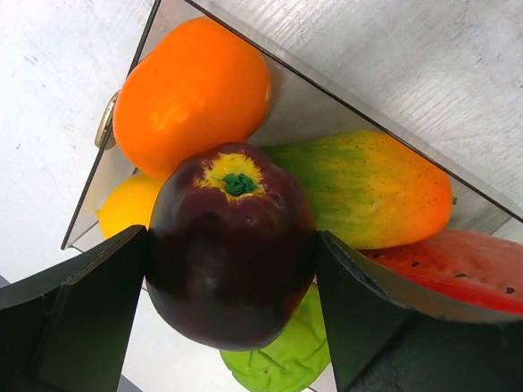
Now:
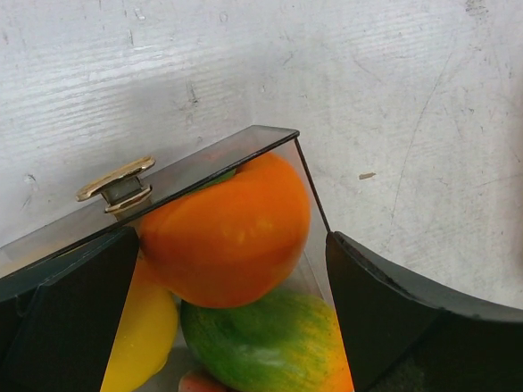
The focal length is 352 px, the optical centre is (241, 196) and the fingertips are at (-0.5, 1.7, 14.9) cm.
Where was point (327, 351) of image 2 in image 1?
[364, 180]
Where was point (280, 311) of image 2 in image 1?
[299, 160]
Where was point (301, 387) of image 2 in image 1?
[350, 225]
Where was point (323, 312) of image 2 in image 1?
[351, 143]
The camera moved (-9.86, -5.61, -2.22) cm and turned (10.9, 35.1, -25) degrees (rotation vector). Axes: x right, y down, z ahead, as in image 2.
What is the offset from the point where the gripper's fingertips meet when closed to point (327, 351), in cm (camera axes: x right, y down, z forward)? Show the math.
In image 1: (364, 180)
Lens distortion: small
With the camera's turn undone = (364, 180) rotated by (-10.9, -35.1, 25) degrees = (127, 253)
Parallax in x = 127 - 327 = -200 px
Pixels from centre = 127 - 241 = -114 px
Depth = (focal length · move right - pixels from centre · move ahead) / parallax = (352 · (-9.86) - (-114) · (-2.22)) / (-200) = (-3470.72 - 253.08) / (-200) = -3723.8 / (-200) = 18.6 cm
Right of the camera = (x - centre x) · depth / focal length = (327 - 241) · 18.6 / 352 = 4.5 cm
Down from the camera = (y - centre y) · depth / focal length = (351 - 196) · 18.6 / 352 = 8.2 cm
From the fingertips = (right, down, depth) - fingertips = (4.5, 8.2, 18.6) - (-0.5, 1.7, 14.9) = (5.0, 6.5, 3.7) cm
Would the fingertips close on that exact spot? no
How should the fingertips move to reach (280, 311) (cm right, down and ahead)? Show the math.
In image 1: (299, 160)
Lens distortion: small
With the camera's turn undone = (299, 160) rotated by (-10.9, -35.1, 25) degrees = (74, 206)
Parallax in x = 74 - 280 = -206 px
Pixels from centre = 74 - 241 = -167 px
Depth = (focal length · move right - pixels from centre · move ahead) / parallax = (352 · (-9.86) - (-167) · (-2.22)) / (-206) = (-3470.72 - 370.74) / (-206) = -3841.46 / (-206) = 18.6 cm
Right of the camera = (x - centre x) · depth / focal length = (280 - 241) · 18.6 / 352 = 2.1 cm
Down from the camera = (y - centre y) · depth / focal length = (311 - 196) · 18.6 / 352 = 6.1 cm
From the fingertips = (right, down, depth) - fingertips = (2.1, 6.1, 18.6) - (-0.5, 1.7, 14.9) = (2.6, 4.4, 3.7) cm
Would the fingertips close on that exact spot? no
